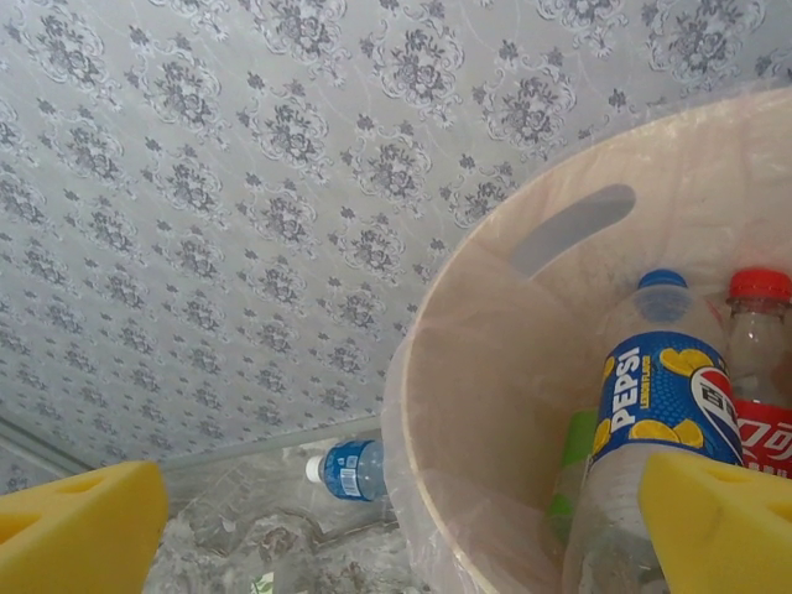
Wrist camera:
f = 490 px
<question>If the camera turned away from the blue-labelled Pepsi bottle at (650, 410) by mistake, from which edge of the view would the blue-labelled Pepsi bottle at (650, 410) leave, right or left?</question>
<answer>right</answer>
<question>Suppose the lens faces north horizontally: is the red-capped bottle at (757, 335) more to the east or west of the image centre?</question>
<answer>east</answer>
